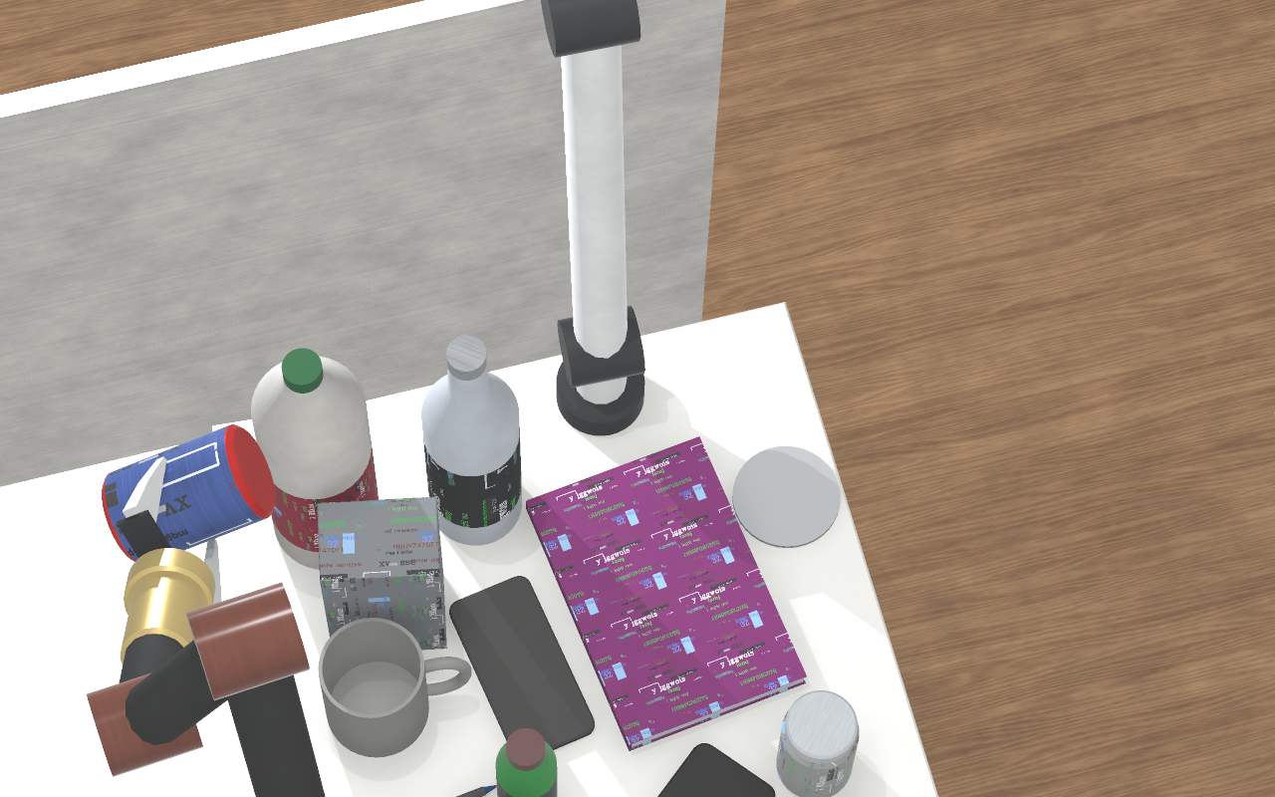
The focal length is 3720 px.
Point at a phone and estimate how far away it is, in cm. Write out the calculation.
Location: (521, 663)
Edge pixels: (486, 589), (558, 748)
Size in pixels = sqrt((558 - 486)^2 + (748 - 589)^2) = 175 px
Real size: about 14.6 cm
Depth = focal length * real size / size in pixels = 3720 * 14.6 / 175 = 310.4 cm
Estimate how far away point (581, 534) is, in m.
3.030
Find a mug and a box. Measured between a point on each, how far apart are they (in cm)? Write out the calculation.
Mug: pixel (380, 685), depth: about 299.0 cm
Box: pixel (383, 565), depth: about 285.3 cm
Difference across the image: about 10.4 cm
Depth difference = 299.0 - 285.3 = 13.7 cm
Distance = sqrt(difference across the image^2 + depth difference^2) = sqrt(10.4^2 + 13.7^2) = 17.2 cm
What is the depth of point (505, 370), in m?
3.106
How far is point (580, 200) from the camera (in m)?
2.779
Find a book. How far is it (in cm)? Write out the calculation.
Location: (664, 593)
Edge pixels: (614, 469), (719, 716)
Size in pixels = sqrt((719 - 614)^2 + (716 - 469)^2) = 268 px
Real size: about 22.8 cm
Depth = focal length * real size / size in pixels = 3720 * 22.8 / 268 = 316.5 cm
